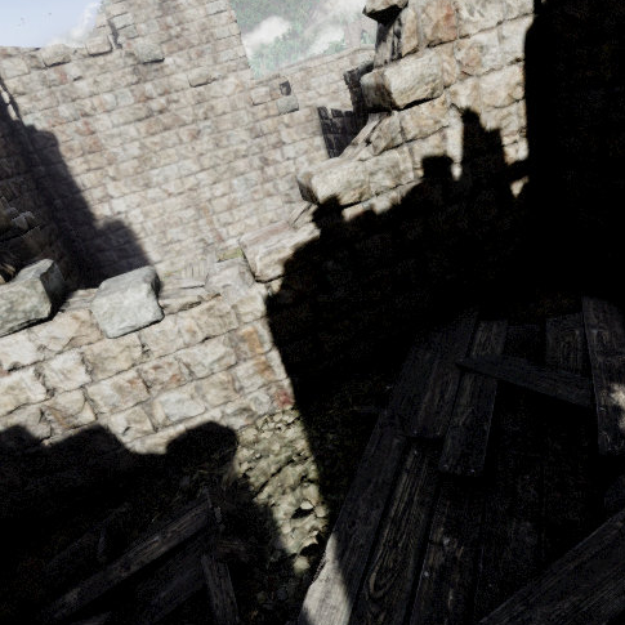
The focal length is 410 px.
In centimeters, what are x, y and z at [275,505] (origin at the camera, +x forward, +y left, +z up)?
(452, 40, -202)

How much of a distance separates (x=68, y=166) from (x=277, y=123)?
21.3 feet

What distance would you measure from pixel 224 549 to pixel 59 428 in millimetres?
2650

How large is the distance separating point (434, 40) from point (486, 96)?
99 cm

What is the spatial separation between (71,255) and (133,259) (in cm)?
180

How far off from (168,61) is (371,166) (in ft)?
32.5

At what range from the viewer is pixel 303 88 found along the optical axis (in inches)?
693

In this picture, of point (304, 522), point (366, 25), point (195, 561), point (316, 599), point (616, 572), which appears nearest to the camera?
point (616, 572)

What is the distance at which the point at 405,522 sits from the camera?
3.66 metres

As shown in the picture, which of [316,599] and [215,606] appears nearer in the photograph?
[316,599]

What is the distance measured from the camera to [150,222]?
12.9 m

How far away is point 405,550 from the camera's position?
347 cm

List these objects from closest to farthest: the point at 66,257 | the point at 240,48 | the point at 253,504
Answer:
the point at 253,504
the point at 66,257
the point at 240,48

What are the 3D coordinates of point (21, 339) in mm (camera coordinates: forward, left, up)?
(4440, 3186, -285)

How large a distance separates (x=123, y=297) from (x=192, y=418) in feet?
6.10

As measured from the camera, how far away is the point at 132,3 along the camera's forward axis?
14.5 meters

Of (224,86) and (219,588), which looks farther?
(224,86)

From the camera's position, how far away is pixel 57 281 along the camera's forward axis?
15.6ft

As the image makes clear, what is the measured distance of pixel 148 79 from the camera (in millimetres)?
11424

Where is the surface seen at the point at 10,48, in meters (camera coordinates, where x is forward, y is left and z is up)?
(10.28, 8.10, 7.10)

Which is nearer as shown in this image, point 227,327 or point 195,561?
point 195,561

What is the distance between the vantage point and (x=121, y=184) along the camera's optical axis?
1225 centimetres

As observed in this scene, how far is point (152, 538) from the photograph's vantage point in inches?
163
